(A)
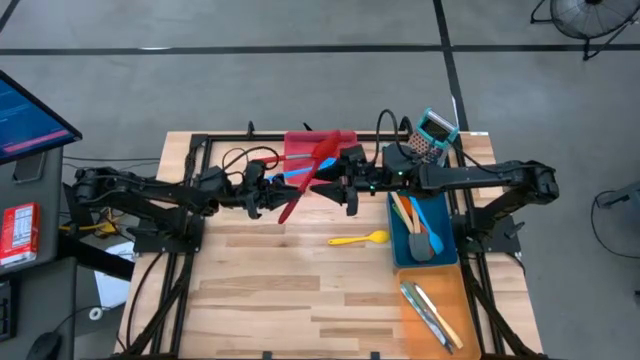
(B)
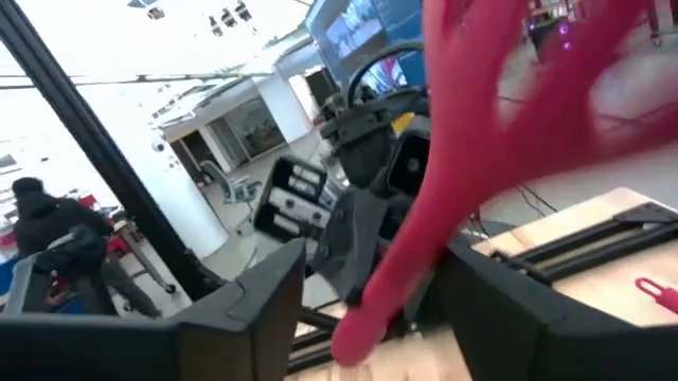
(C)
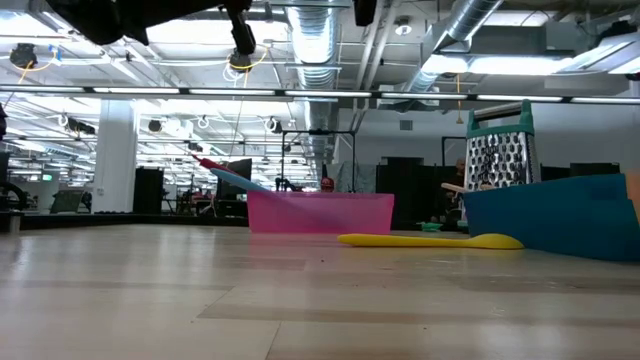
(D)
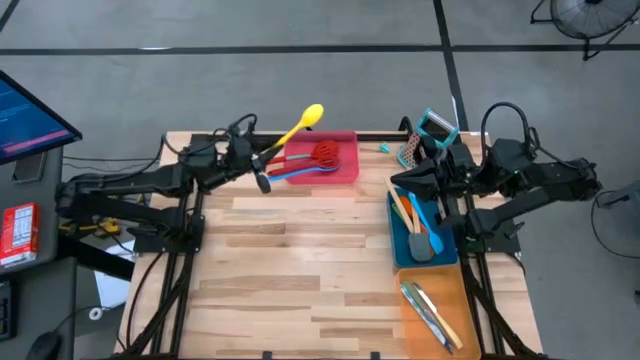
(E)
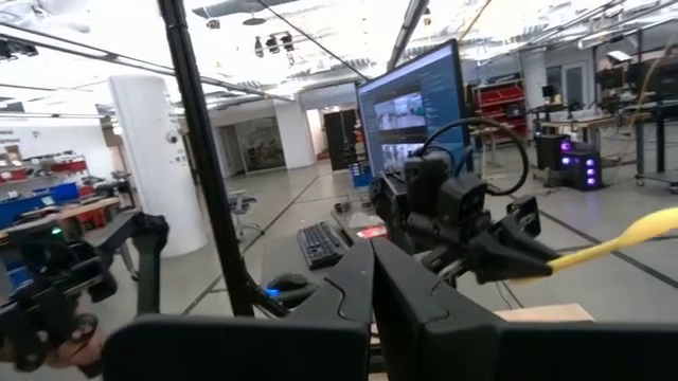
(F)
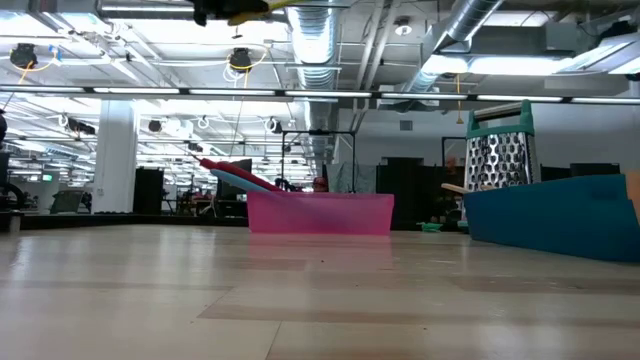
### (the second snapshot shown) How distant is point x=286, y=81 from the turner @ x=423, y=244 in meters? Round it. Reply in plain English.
Around 5.4 m.

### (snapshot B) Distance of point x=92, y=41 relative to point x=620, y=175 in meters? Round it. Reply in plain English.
Straight line: 4.5 m.

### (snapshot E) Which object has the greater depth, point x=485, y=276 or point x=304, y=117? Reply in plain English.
The more distant is point x=304, y=117.

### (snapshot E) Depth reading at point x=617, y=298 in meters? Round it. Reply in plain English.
Roughly 2.2 m.

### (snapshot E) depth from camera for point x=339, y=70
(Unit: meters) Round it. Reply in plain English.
Its depth is about 5.5 m.

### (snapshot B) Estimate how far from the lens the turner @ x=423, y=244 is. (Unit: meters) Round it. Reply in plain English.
0.1 m, roughly.

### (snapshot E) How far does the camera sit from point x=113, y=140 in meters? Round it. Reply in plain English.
Roughly 5.4 m.

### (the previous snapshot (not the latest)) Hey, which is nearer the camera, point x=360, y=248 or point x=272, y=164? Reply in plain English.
The closer one is point x=360, y=248.

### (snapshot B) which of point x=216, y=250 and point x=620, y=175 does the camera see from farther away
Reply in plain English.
Point x=216, y=250 is farther.

